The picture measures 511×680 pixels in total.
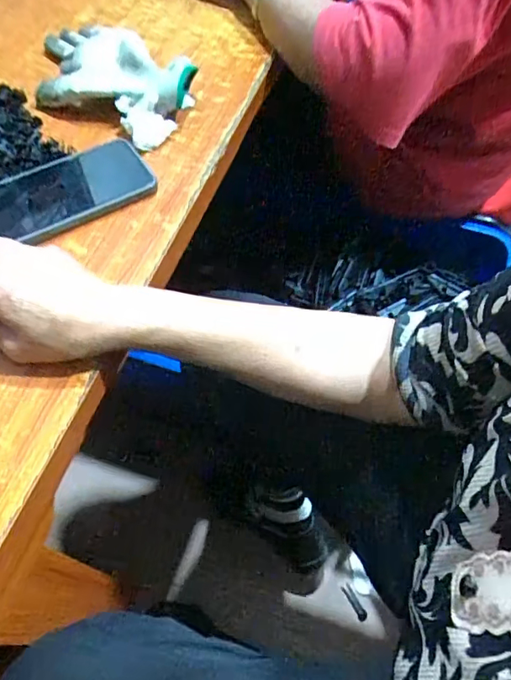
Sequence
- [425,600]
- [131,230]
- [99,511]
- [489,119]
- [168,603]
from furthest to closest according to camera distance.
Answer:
[99,511] → [168,603] → [489,119] → [131,230] → [425,600]

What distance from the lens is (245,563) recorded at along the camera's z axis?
0.85m

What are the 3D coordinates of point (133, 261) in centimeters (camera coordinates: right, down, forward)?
(-10.4, -6.7, 43.2)

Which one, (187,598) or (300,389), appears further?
(187,598)

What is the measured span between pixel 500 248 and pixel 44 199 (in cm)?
79.9

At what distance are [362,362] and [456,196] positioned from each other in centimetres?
54.9

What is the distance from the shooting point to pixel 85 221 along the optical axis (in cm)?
44.6

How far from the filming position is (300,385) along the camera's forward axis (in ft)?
1.26

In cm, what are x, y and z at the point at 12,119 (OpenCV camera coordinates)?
(-23.8, -21.6, 49.5)

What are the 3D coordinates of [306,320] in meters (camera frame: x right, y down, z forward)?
(0.040, -0.015, 0.397)

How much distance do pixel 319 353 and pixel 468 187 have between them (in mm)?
569

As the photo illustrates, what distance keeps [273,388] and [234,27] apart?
45.9cm

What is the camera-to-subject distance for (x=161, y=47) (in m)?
0.64

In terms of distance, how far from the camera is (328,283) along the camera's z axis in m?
0.83

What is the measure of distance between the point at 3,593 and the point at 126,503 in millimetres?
538

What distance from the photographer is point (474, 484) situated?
0.29m

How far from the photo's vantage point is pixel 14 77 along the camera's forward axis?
55.7 centimetres

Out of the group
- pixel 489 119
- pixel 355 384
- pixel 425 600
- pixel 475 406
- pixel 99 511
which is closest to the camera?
pixel 425 600

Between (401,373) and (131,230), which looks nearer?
(401,373)

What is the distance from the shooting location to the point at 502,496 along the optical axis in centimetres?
26.1

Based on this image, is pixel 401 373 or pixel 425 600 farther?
pixel 401 373

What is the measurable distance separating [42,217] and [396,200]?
509mm

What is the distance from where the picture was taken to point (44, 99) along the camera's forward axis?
0.53m
